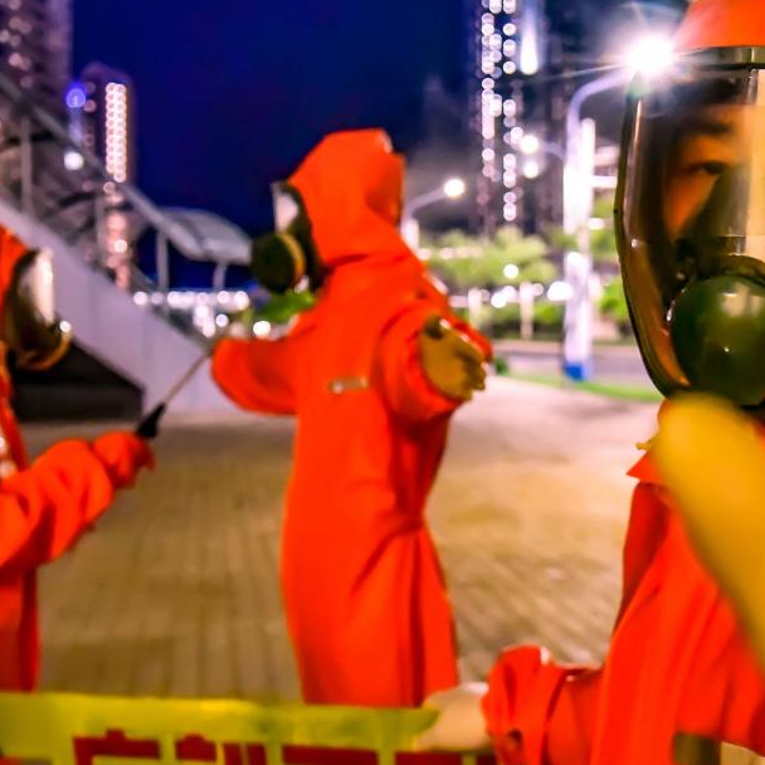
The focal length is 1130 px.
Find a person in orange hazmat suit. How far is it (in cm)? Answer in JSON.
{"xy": [359, 425], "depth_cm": 244.7}
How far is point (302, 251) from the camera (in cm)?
283.2
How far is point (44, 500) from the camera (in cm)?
198.8
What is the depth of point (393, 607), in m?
2.393
